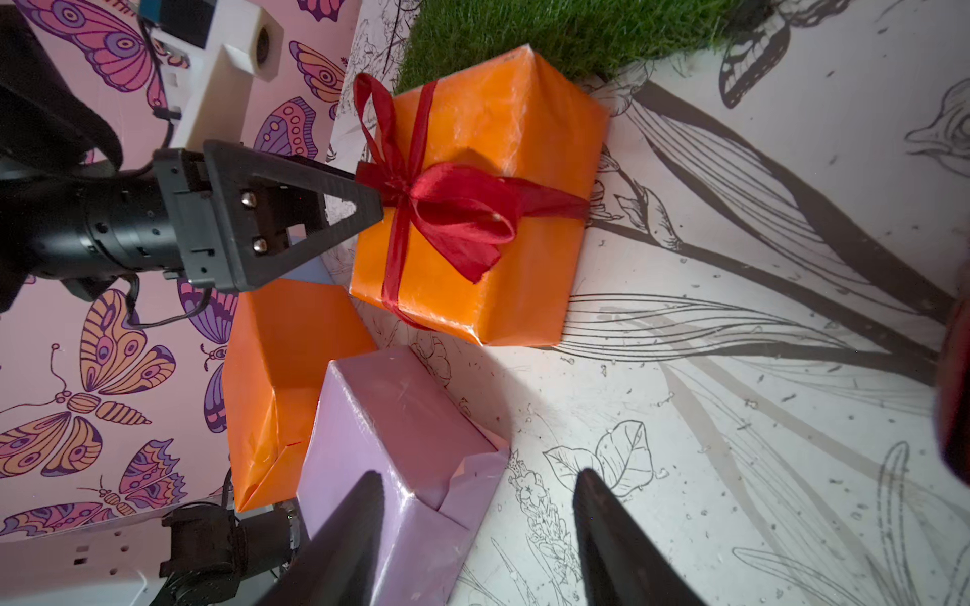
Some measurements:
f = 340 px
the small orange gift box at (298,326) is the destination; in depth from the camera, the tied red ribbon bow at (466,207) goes farther
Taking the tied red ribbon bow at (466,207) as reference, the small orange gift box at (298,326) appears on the left side in the photo.
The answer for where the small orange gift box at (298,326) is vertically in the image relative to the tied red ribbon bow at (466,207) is down.
